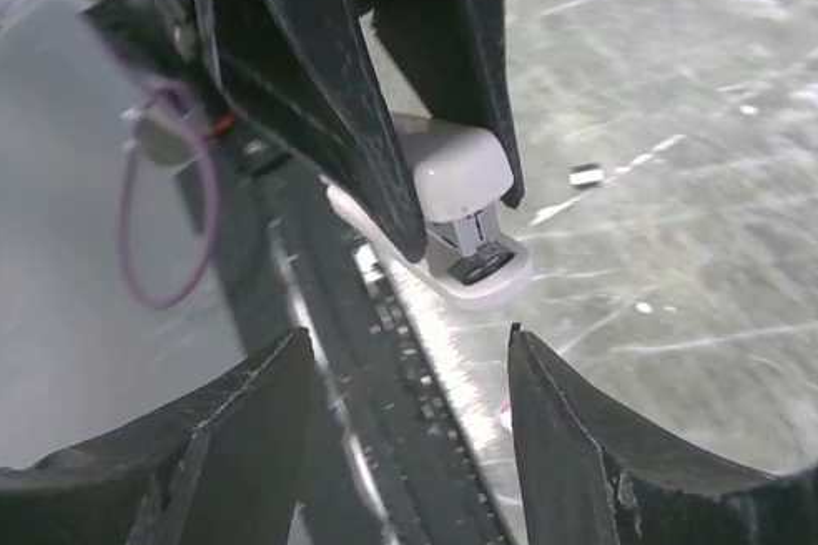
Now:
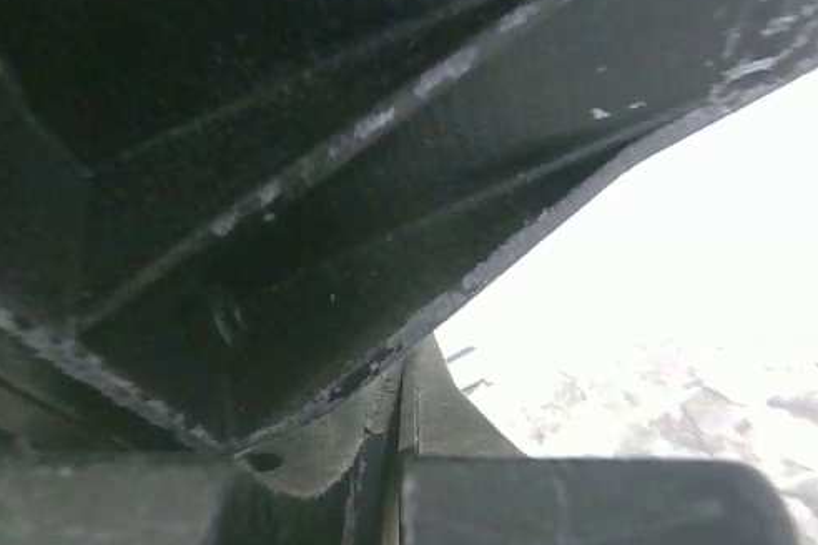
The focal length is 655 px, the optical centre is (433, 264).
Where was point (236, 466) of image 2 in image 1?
on the gripper
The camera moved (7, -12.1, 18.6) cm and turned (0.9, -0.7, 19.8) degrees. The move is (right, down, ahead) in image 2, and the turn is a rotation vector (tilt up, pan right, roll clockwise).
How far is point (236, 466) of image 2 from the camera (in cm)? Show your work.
Match in image 1: it moves with the camera, so can't triangulate
Estimated depth ~ 3.5 cm
